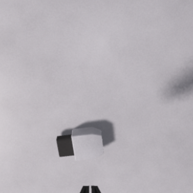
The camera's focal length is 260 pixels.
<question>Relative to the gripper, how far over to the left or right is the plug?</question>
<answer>Left by 0.2 inches</answer>
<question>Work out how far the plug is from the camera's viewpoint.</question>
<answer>6.9 inches</answer>
